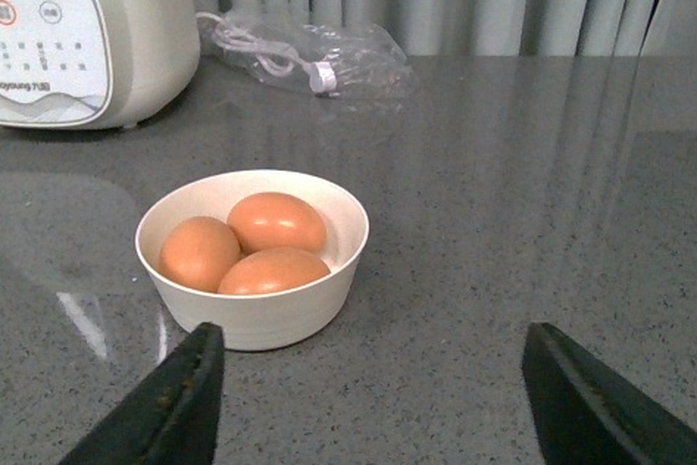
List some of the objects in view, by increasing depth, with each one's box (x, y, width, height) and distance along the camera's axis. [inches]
- white bowl: [135, 169, 234, 183]; 10.4 in
- brown egg: [218, 247, 111, 49]; 10.6 in
- brown egg: [157, 216, 84, 77]; 11.4 in
- brown egg: [226, 191, 100, 64]; 12.4 in
- cable in plastic bag: [197, 1, 219, 98]; 25.1 in

